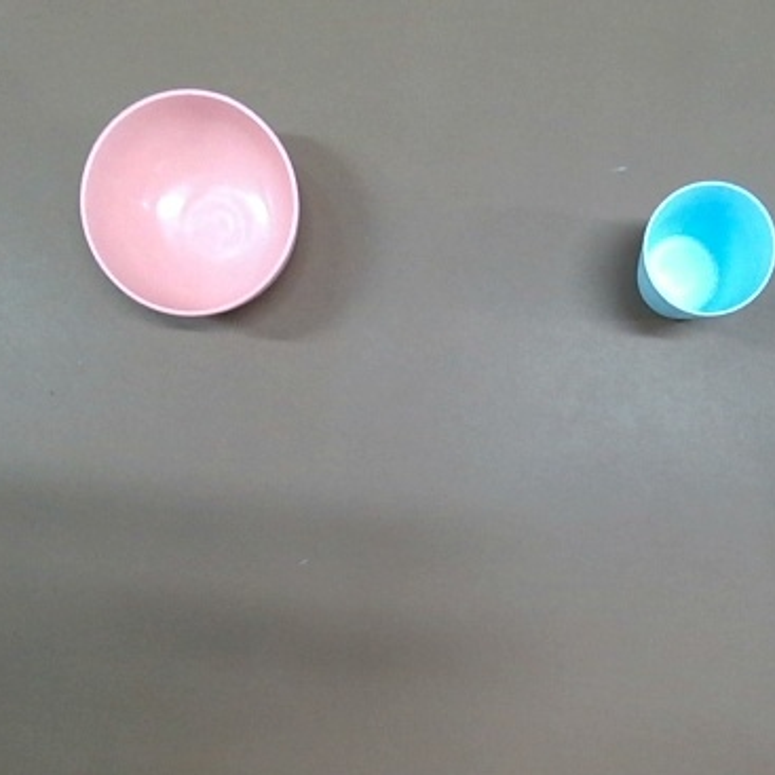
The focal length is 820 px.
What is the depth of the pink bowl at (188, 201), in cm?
49.0
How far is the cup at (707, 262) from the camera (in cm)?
51.2
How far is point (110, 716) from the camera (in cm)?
57.4
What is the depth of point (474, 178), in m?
0.537
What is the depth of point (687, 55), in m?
0.528
